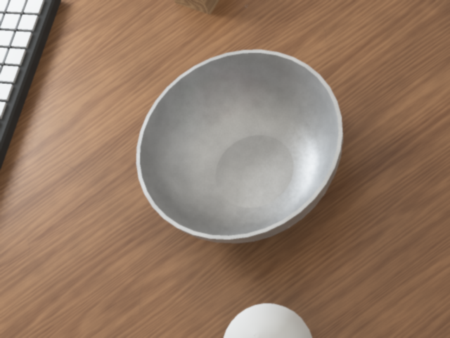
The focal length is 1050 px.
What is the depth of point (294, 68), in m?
0.848
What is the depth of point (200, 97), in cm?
88.2
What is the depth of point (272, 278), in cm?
82.4
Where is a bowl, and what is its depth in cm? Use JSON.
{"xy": [240, 146], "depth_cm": 88.2}
